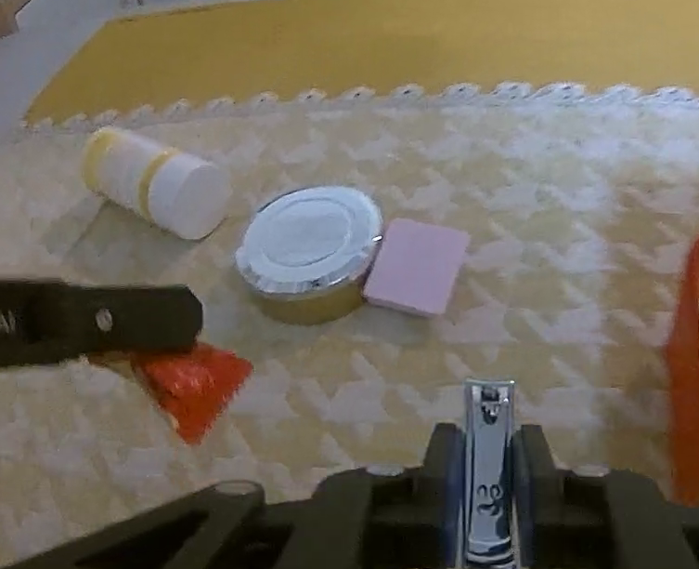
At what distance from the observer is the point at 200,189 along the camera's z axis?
37.6 centimetres

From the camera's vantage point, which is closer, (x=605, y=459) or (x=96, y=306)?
(x=96, y=306)

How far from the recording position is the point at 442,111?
1.402 feet

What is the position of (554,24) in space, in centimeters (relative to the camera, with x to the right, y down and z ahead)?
(14.8, -19.6, 47.6)

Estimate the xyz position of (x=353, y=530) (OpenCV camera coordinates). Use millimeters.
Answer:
(0, 29, 80)

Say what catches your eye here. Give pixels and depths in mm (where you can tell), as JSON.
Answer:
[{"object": "bottle", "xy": [157, 180], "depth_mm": 373}, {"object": "nail clipper", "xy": [490, 482], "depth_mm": 116}, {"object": "red bin", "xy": [691, 351]}, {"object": "round tin", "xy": [309, 254], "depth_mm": 334}]

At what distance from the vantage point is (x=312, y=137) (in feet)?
1.434

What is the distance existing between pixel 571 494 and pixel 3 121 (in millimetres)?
621

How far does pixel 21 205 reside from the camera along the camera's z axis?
465mm

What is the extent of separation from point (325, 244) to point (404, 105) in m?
0.148

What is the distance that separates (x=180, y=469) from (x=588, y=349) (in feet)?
0.625

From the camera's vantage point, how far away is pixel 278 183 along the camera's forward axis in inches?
16.28

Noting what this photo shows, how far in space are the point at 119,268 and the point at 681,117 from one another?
352 mm

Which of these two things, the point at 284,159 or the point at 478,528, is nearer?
the point at 478,528

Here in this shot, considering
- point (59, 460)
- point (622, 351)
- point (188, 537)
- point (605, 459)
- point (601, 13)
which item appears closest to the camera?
point (188, 537)

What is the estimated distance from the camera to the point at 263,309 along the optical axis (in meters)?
0.344

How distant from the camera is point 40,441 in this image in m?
0.322

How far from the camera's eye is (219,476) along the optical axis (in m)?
0.290
